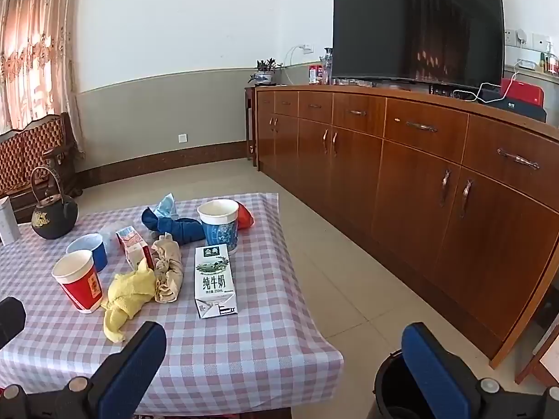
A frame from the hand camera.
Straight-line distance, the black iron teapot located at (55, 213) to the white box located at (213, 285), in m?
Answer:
Best guess: 0.527 m.
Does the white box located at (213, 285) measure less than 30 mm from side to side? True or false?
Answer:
false
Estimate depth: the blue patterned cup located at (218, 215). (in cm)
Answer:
Somewhere near 49.2 cm.
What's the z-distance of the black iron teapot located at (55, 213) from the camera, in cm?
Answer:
About 53.2 cm.
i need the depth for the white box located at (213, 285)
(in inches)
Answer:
14.1 in, roughly.
